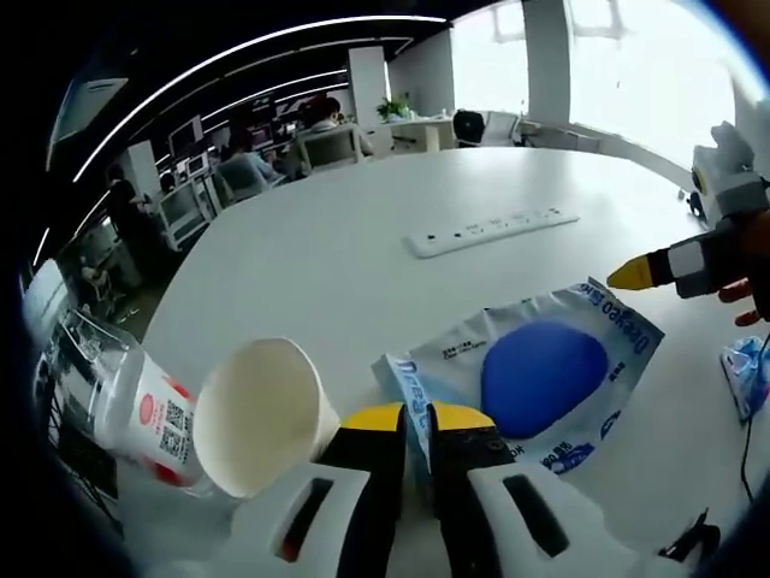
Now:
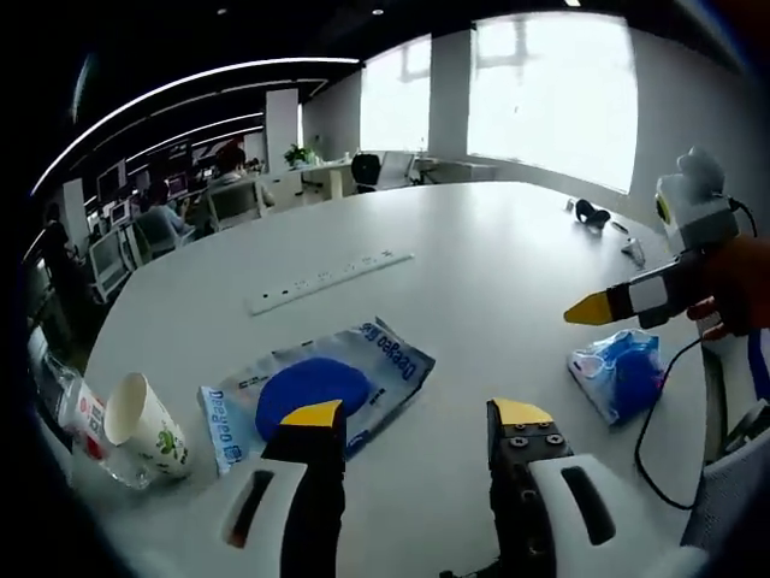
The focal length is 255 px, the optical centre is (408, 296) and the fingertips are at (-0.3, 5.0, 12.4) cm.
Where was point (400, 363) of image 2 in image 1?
[631, 334]
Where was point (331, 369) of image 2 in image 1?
[565, 335]
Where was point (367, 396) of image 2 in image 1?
[606, 371]
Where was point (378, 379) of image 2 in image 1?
[613, 352]
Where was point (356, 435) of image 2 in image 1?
[610, 416]
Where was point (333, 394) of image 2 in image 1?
[577, 367]
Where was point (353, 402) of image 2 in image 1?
[596, 377]
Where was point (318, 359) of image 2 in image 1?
[546, 322]
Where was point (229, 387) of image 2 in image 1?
[426, 356]
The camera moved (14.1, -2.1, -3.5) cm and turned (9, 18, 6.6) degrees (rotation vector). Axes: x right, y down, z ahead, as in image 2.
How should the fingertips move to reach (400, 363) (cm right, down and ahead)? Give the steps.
Same point in image 1: (631, 334)
Lens distortion: too large to triangulate
Depth by eye ≈ 23.0 cm
Right of the camera = (x − centre x) × depth ÷ focal length = (400 − 408) × 23.0 ÷ 255 = -0.7 cm
Down from the camera = (y − centre y) × depth ÷ focal length = (363 − 296) × 23.0 ÷ 255 = 6.0 cm
From the fingertips = (right, down, depth) − fingertips = (-0.7, 6.0, 23.0) − (-0.3, 5.0, 12.4) = (-0.4, 1.0, 10.6) cm
Between the fingers? no
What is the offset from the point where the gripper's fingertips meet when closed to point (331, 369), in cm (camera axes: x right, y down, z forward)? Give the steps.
Same point in image 1: (565, 335)
Lens distortion: too large to triangulate
Depth by eye ≈ 22.6 cm
Right of the camera ≈ -7.3 cm
Down from the camera ≈ 6.8 cm
From the fingertips = (right, down, depth) − fingertips = (-7.3, 6.8, 22.6) − (-0.3, 5.0, 12.4) = (-7.0, 1.8, 10.2) cm
Between the fingers? no
